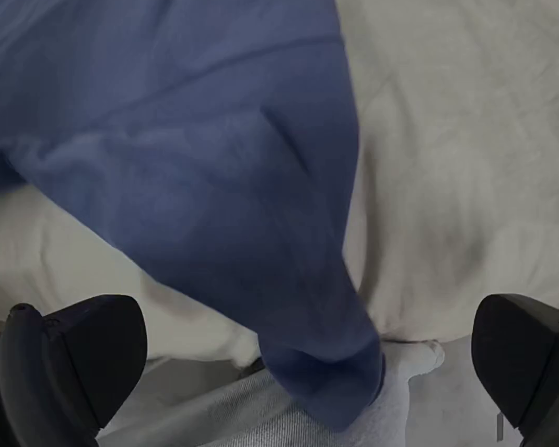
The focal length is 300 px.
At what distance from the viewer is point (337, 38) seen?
0.494 ft

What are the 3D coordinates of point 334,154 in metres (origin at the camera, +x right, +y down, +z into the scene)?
(0.026, -0.033, 0.139)

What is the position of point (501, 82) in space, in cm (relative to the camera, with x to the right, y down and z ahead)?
(14.2, -8.3, 13.7)

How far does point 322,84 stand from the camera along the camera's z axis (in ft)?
0.48

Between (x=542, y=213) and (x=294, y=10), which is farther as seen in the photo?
(x=294, y=10)

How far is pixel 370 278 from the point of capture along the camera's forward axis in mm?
132

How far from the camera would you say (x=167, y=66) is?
15.5cm

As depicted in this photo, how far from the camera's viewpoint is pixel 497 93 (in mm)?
136

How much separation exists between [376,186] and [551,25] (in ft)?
0.81

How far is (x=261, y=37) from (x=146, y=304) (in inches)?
6.40

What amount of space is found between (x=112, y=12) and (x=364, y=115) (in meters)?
0.21

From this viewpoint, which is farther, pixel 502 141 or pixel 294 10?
pixel 294 10

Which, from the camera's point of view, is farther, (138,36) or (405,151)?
(138,36)

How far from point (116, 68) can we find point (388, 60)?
0.574ft

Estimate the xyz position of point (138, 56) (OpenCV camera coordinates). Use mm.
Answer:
(-95, -103, 159)

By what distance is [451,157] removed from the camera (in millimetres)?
131

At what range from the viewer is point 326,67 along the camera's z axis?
14.7cm

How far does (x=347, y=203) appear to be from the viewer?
0.445ft

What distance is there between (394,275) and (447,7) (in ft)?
0.64

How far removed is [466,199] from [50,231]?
22.7 cm

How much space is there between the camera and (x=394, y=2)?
0.15 meters
